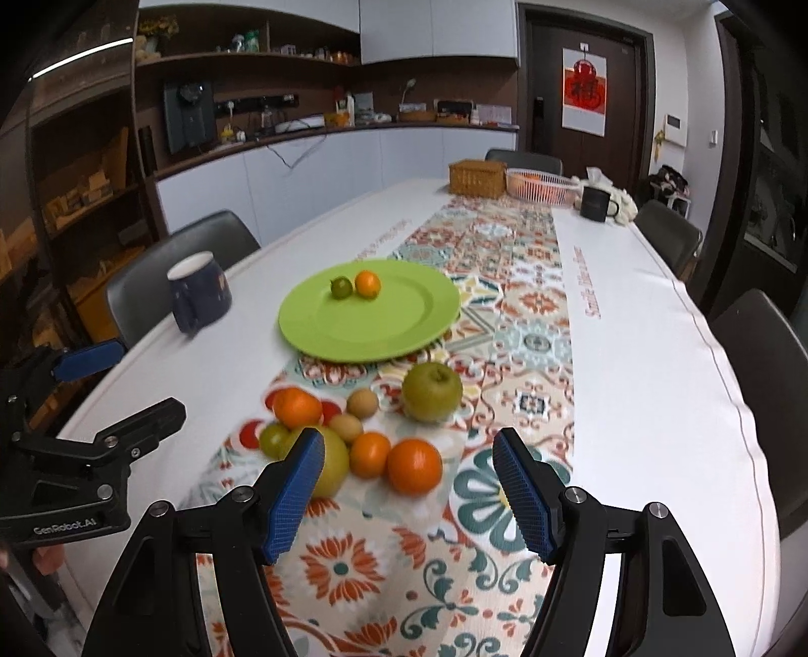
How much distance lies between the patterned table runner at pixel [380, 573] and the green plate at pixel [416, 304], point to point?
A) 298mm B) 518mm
A
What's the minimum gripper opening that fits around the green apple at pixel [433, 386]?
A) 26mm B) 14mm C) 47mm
C
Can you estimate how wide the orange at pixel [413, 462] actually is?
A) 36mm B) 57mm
A
